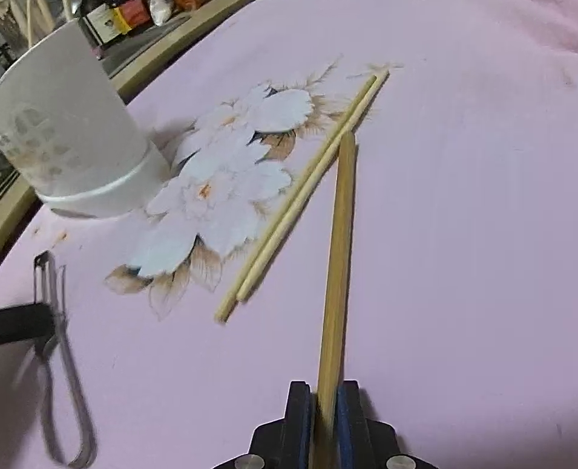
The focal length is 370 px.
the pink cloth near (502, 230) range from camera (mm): 133
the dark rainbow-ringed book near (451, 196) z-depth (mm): Dark rainbow-ringed book not found.
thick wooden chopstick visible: Yes.
